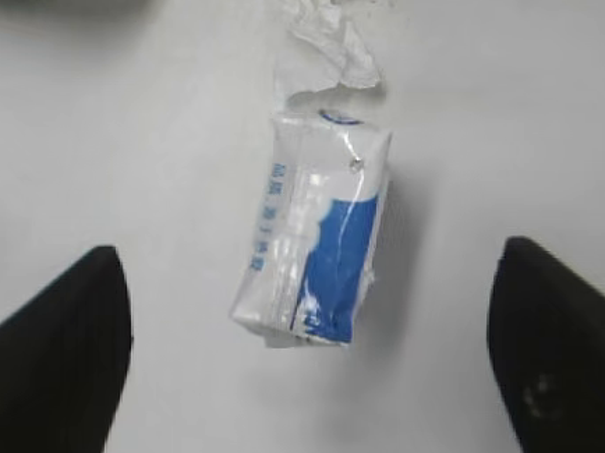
> The milk at (314, 230): how far in front of the fingers, along the direction the hand points? A rough figure will do.
7 cm.
